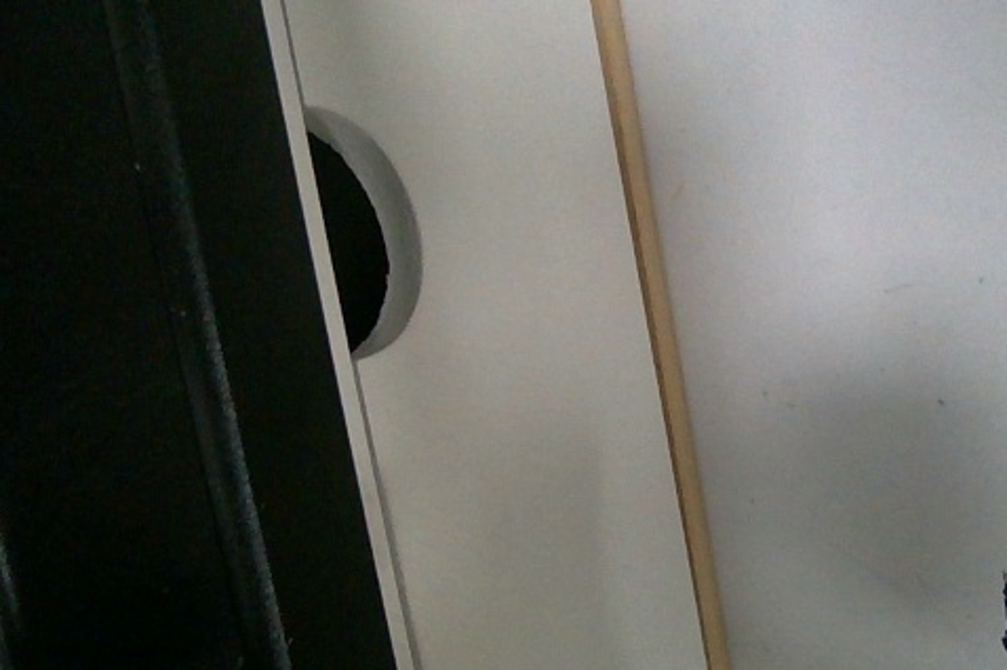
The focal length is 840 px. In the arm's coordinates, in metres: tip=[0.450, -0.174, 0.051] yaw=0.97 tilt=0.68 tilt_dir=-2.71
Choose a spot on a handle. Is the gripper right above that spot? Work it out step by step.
Handle: at (125, 392)
Spot straight below the gripper: (889, 394)
Error right in the image ≈ -0.033 m
Error up in the image ≈ 0.023 m
Image right, in the arm's axes = (cos(yaw), sin(yaw)) = (cos(0.97), sin(0.97)) = (0.565, 0.825)
Image up, in the arm's axes = (-sin(yaw), cos(yaw)) = (-0.825, 0.565)
Move = error right × image right + error up × image up = -0.033 × (0.565, 0.825) + 0.023 × (-0.825, 0.565) = (-0.038, -0.014) m
Target = tip + move = (0.450, -0.174) + (-0.038, -0.014) = (0.412, -0.188) m
Distance to move = √((-0.038)² + (-0.014)²) = 0.040 m
Lined up (within 0.02 m)? 0.040 ≥ 0.02, so no
